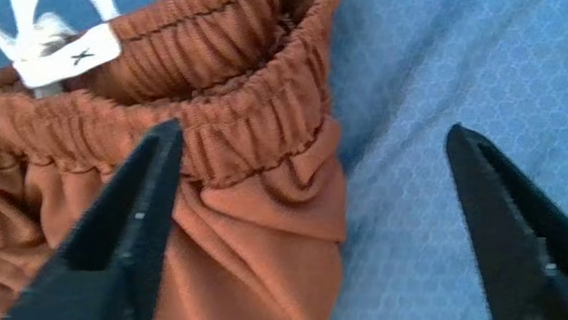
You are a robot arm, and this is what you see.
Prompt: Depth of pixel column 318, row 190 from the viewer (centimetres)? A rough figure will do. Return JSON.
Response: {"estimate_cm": 18}

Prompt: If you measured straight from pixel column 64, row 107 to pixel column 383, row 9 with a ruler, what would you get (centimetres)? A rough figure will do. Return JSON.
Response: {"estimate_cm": 14}

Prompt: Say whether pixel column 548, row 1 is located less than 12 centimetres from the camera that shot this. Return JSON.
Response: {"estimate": false}

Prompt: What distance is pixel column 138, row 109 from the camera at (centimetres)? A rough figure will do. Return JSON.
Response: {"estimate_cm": 17}

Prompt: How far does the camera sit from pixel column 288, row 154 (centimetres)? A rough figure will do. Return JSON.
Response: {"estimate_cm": 17}

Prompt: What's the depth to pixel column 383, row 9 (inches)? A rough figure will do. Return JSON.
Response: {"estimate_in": 8}

